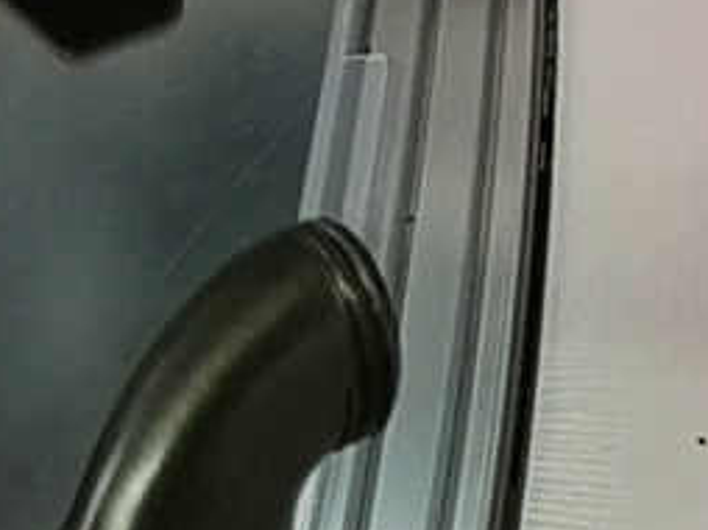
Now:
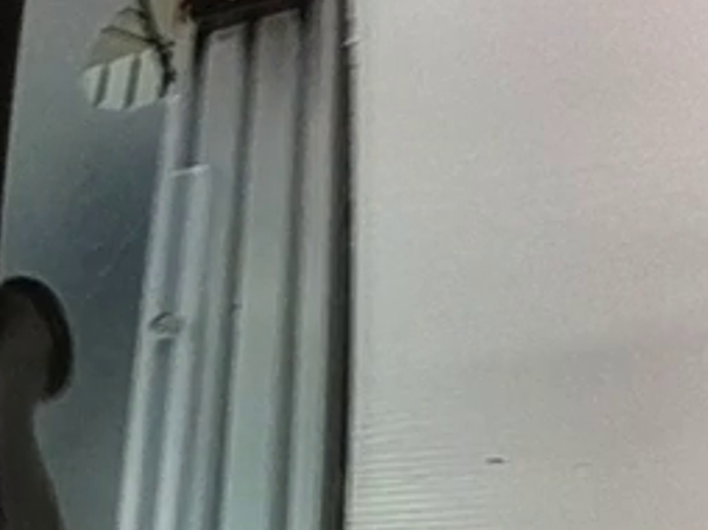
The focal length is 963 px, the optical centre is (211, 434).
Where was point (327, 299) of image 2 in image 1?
[520, 224]
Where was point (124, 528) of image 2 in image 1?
hidden
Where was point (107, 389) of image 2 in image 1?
hidden
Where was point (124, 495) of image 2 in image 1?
hidden
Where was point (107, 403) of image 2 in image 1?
hidden
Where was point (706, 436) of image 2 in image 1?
out of view
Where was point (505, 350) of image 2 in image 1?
out of view
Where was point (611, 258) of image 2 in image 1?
out of view
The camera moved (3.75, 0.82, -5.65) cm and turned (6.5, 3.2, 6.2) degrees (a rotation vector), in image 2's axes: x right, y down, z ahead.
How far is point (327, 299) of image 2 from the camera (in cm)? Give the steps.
In image 1: (520, 224)
Lens distortion: too large to triangulate
Depth ~ 40.0 cm
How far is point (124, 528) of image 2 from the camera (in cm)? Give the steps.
In image 1: hidden, so can't triangulate
Depth ~ 40.4 cm
